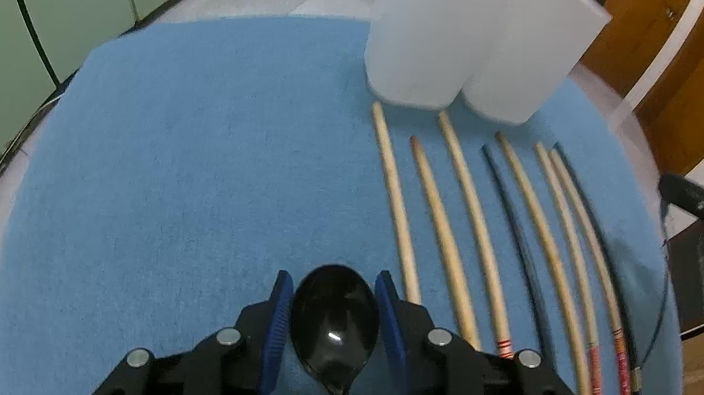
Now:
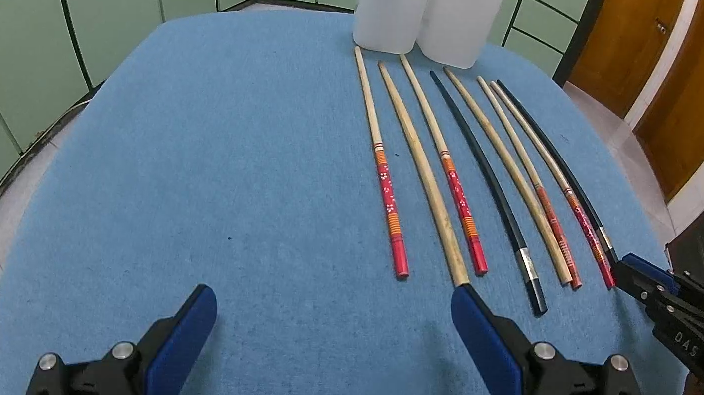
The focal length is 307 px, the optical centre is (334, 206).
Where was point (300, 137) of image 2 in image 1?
hidden
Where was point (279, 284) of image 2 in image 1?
out of view
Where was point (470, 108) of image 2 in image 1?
[535, 221]
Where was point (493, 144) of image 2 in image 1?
[557, 289]
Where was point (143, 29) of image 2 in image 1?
[110, 12]
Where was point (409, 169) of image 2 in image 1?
hidden
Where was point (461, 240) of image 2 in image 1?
out of view
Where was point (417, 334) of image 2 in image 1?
out of view
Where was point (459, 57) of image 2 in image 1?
[518, 110]
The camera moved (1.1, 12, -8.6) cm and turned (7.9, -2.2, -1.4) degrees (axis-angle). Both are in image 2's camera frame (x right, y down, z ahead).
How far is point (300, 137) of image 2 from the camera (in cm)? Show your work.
Match in image 1: hidden, so can't triangulate
Depth by eye ≈ 19.3 cm
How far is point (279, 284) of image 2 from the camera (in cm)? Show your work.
Match in image 1: out of view, so can't triangulate
Depth by eye ≈ 13.4 cm
